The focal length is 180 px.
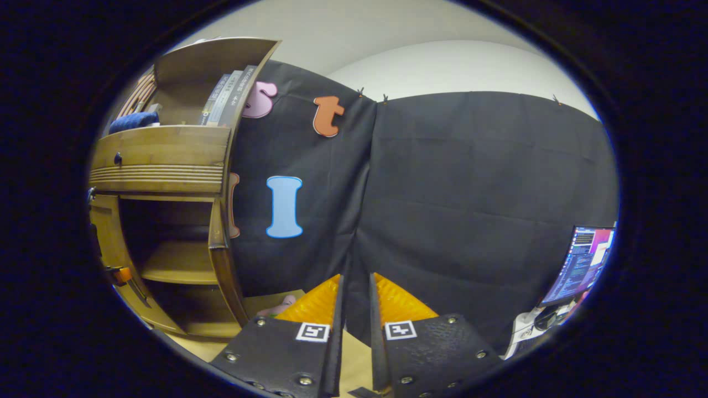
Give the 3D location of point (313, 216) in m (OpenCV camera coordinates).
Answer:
(-0.175, 0.066, 0.736)

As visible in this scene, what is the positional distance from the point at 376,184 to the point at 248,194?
55.5cm

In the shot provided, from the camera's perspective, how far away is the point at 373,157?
0.85m

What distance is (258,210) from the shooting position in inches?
23.06

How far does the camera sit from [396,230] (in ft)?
2.33

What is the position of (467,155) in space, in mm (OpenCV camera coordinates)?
(410, -201, 533)

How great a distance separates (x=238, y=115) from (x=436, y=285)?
81.5cm

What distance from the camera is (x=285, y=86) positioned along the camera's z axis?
0.55 metres

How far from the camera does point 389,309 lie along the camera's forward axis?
0.09 m

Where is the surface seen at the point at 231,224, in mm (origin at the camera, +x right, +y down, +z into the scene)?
(-445, 85, 522)

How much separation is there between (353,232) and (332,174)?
34.0cm

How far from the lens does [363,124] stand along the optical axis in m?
0.83

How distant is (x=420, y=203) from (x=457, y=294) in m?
0.43

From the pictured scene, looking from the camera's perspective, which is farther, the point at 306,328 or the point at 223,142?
the point at 223,142

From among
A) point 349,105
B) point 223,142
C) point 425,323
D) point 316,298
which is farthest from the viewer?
point 349,105

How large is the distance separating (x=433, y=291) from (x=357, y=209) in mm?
549

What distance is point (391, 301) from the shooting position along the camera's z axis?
0.10 metres

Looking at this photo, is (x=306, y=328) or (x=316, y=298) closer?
(x=306, y=328)

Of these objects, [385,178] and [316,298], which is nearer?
[316,298]

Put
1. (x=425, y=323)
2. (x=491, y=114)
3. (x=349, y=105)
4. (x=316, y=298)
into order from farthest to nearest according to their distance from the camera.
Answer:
1. (x=349, y=105)
2. (x=491, y=114)
3. (x=316, y=298)
4. (x=425, y=323)

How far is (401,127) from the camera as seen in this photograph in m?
0.75

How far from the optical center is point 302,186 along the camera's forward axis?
689 mm

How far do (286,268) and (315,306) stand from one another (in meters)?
0.69
